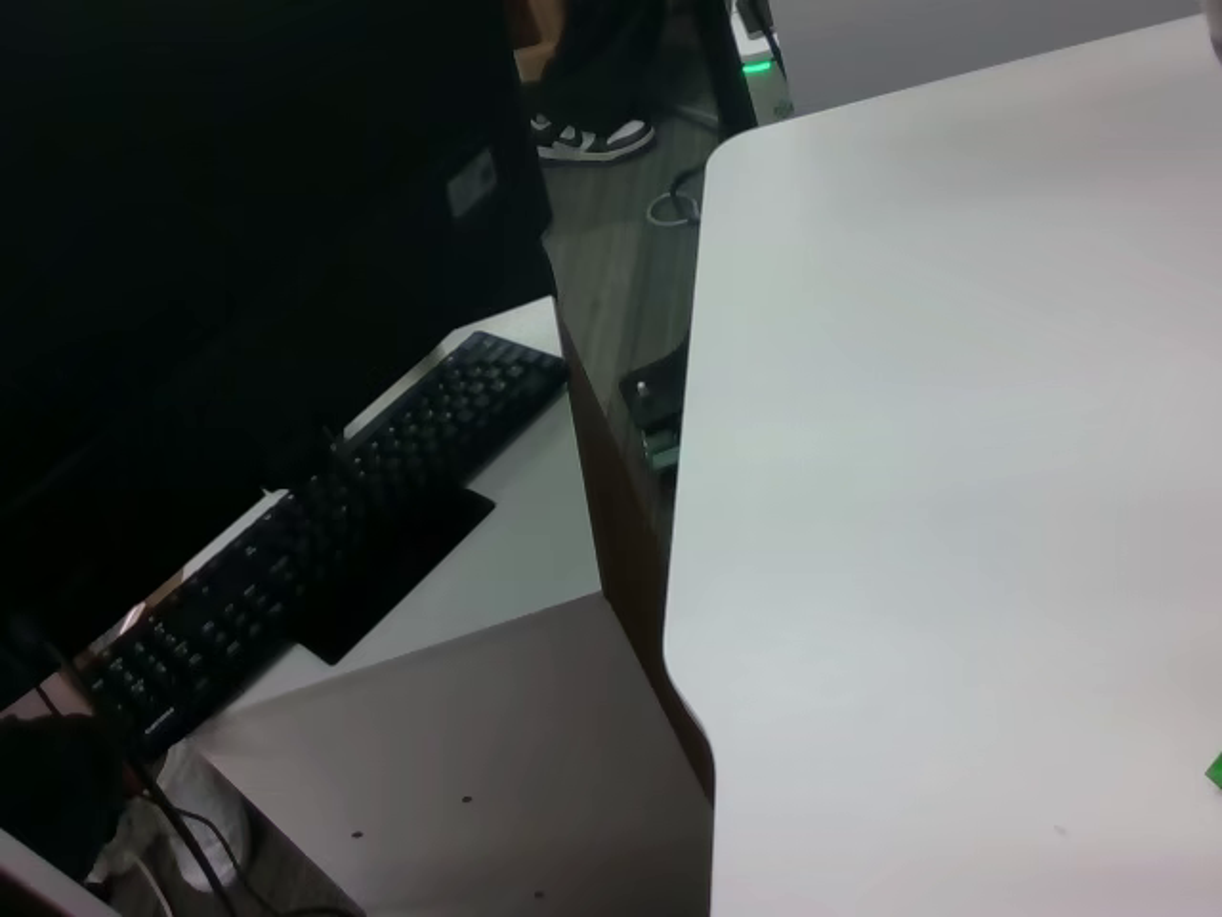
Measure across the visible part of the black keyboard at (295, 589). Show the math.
True span ~ 40.7 cm
Opposite edges: (125, 737), (560, 361)
Span in the image = sqrt((560 - 125)**2 + (737 - 361)**2) = 575 px
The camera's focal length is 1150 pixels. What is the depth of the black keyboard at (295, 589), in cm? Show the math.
Distance = focal length * true span / span in the image = 1150 * 40.7 / 575 = 81.4 cm
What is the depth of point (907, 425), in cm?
49.1
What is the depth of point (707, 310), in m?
0.589
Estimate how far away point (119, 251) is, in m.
0.632
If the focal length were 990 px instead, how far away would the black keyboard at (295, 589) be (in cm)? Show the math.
Distance = focal length * true span / span in the image = 990 * 40.7 / 575 = 70.1 cm
